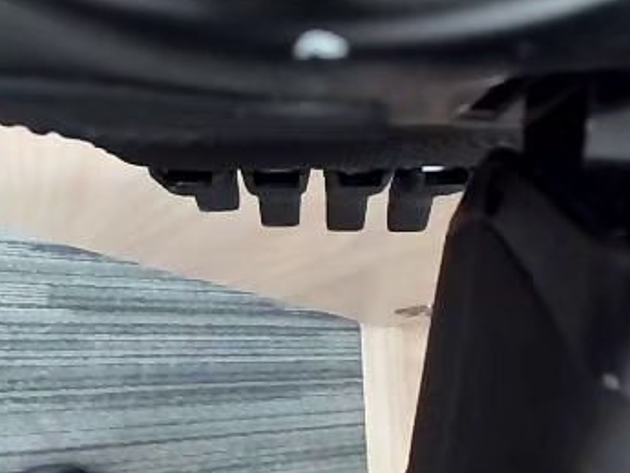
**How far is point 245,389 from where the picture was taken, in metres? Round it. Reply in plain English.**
Looking through the camera, point 245,389 is about 0.65 metres away.

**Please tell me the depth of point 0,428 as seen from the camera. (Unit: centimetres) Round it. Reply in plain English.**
The z-distance from the camera to point 0,428 is 54 centimetres.

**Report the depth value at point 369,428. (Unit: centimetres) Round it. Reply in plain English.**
The camera sees point 369,428 at a depth of 71 centimetres.

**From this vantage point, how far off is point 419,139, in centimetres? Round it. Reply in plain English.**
Looking through the camera, point 419,139 is about 7 centimetres away.

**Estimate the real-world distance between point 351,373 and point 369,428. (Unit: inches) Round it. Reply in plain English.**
Straight-line distance, point 351,373 to point 369,428: 3 inches.

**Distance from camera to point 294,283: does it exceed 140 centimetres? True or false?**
False

